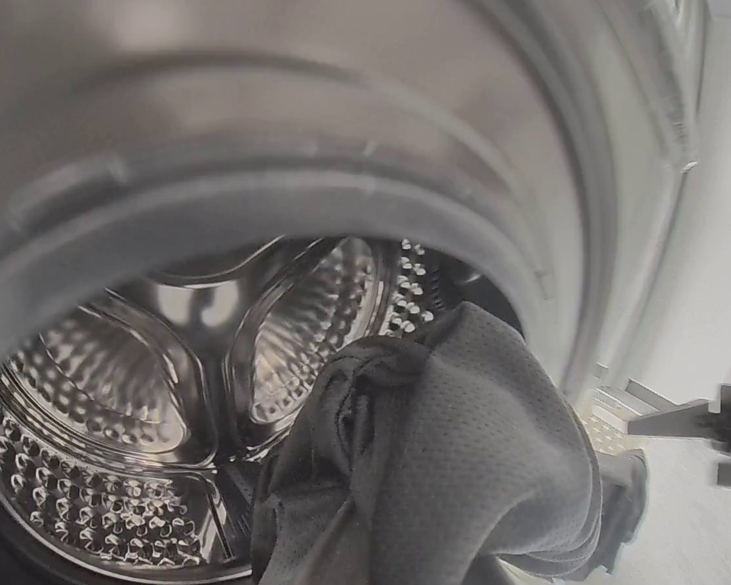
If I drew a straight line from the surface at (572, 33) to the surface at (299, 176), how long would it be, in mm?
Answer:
~110 mm.
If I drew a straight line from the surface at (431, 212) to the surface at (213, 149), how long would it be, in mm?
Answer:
~56 mm.
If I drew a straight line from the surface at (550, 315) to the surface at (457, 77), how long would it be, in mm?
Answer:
~129 mm.
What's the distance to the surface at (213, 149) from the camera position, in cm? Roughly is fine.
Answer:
~6 cm.
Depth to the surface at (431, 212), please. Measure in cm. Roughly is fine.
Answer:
~9 cm.
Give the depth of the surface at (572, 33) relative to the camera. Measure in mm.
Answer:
~89 mm.
